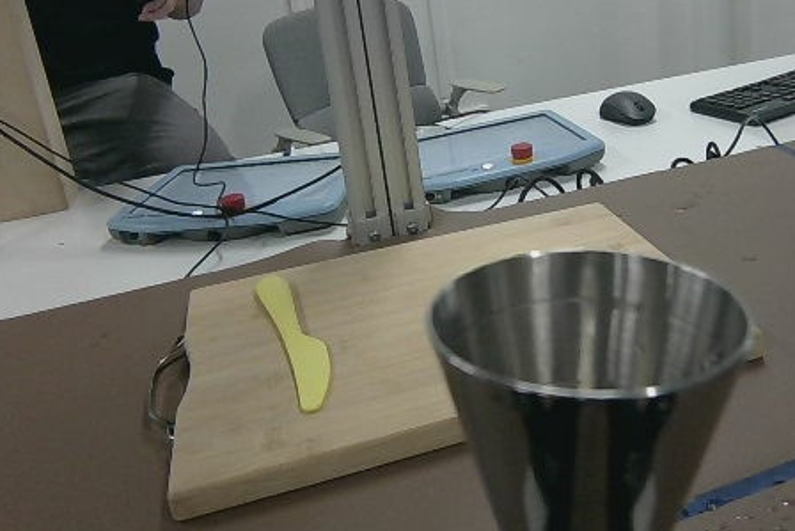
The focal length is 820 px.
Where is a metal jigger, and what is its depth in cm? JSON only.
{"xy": [591, 361], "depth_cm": 18.1}
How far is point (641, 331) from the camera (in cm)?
17.7
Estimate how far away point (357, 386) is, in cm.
46.7
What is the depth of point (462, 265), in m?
0.60
